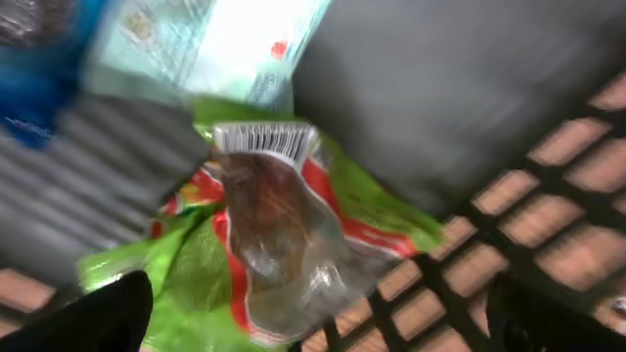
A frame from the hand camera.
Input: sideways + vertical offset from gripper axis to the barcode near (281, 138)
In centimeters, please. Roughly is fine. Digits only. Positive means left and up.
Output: (1, 3)
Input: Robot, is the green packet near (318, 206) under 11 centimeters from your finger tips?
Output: Yes
